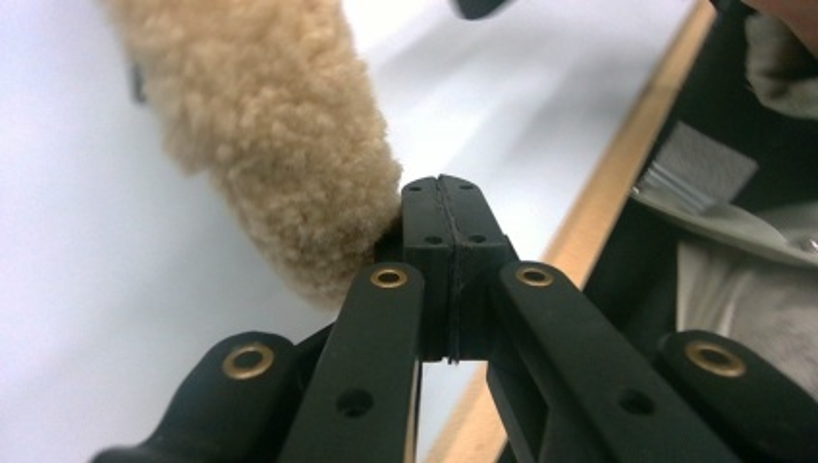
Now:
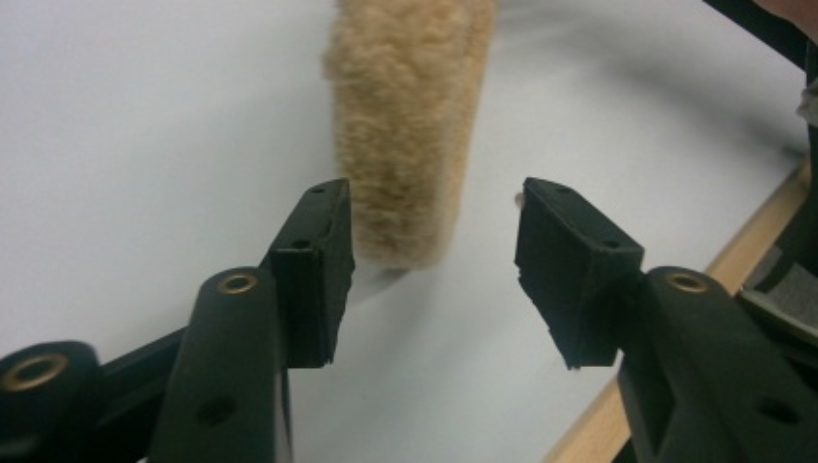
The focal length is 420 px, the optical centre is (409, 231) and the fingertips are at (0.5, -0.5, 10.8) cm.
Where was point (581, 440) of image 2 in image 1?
[464, 437]
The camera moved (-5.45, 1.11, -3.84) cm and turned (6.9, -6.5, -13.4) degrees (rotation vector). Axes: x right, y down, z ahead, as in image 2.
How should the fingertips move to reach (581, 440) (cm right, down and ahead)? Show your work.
In image 1: (464, 437)
Lens distortion: small
Corrected for the turn = (464, 437) rotated by (-6.9, 6.5, 13.4) degrees = (458, 521)
Shift in x = 458 - 581 = -123 px
Pixels from centre = 458 - 409 = 49 px
Depth = (focal length * move right - pixels from centre * move ahead) / shift = (420 * (-5.45) - 49 * (-3.84)) / (-123) = (-2289 - (-188.16)) / (-123) = -2100.84 / (-123) = 17.1 cm
Right of the camera = (x - centre x) * depth / focal length = (581 - 409) * 17.1 / 420 = 7.0 cm
Down from the camera = (y - centre y) * depth / focal length = (440 - 231) * 17.1 / 420 = 8.5 cm
From the fingertips = (right, down, depth) - fingertips = (7.0, 8.5, 17.1) - (0.5, -0.5, 10.8) = (6.5, 9.0, 6.3) cm
Between the fingers? no
